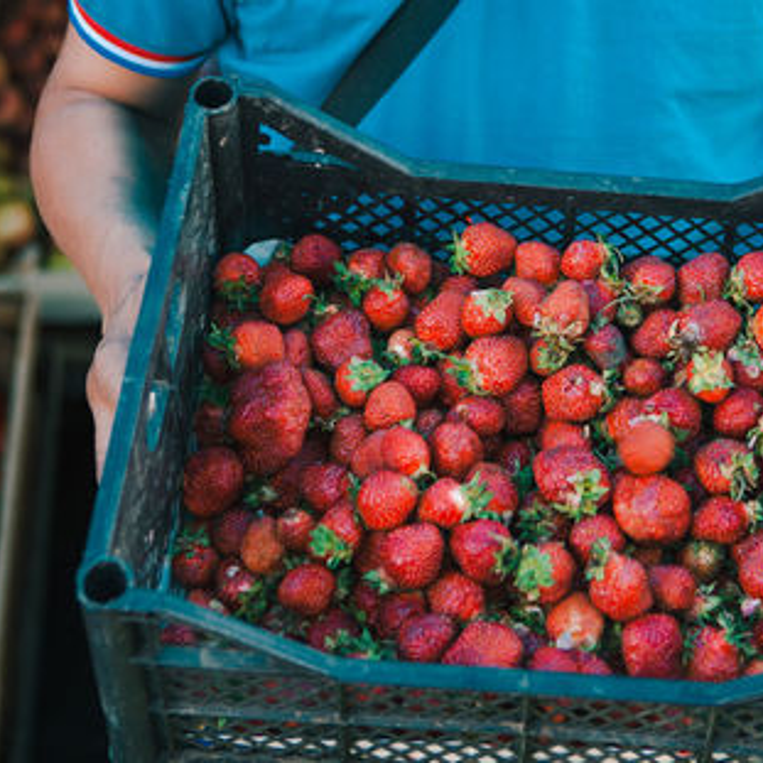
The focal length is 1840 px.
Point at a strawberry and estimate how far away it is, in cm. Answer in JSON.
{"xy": [651, 509], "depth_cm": 89.2}
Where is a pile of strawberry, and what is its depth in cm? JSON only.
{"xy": [555, 452], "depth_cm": 91.1}
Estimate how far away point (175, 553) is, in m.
0.883
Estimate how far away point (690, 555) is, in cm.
91.1
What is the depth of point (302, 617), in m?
0.874
